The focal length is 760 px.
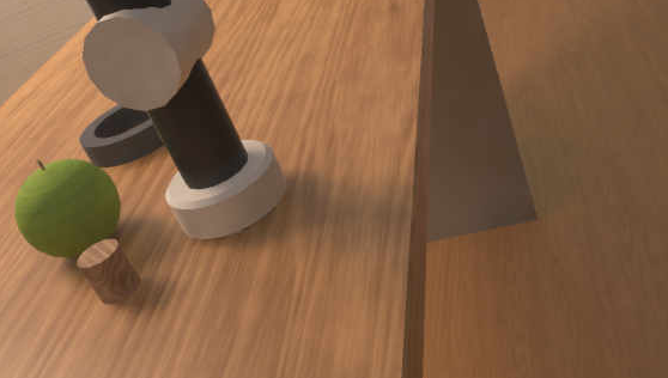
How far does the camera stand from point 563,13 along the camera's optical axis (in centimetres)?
273.5

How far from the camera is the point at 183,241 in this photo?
0.561 metres

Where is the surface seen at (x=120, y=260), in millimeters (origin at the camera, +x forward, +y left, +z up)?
(516, 146, -49)

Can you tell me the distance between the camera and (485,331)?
5.186 feet

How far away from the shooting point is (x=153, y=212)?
2.025 ft

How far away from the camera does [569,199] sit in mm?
1845

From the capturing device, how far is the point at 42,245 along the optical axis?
56.7 centimetres

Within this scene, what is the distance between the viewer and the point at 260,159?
54.6cm

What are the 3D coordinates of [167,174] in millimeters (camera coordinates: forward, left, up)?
(671, 148, 13)

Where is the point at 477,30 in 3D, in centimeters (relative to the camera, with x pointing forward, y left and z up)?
(157.8, -29.7, 33.0)

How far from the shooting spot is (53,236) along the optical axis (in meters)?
0.559

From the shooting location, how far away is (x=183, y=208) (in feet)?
1.749

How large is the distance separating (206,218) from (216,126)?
0.065m
